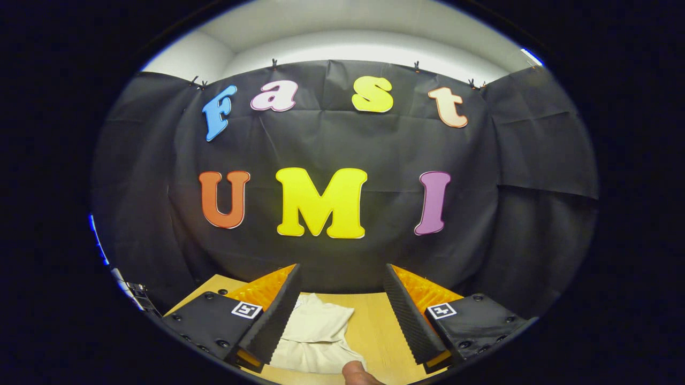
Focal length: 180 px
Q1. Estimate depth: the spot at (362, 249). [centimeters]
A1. 65.4

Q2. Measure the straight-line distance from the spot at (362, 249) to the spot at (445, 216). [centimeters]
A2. 40.3

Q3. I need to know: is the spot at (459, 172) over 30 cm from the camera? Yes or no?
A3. Yes.

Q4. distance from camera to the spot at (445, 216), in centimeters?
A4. 65.8

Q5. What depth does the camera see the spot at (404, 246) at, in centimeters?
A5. 66.5

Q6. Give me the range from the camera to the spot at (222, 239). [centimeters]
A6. 65.3

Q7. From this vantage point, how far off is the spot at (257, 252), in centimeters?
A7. 65.9

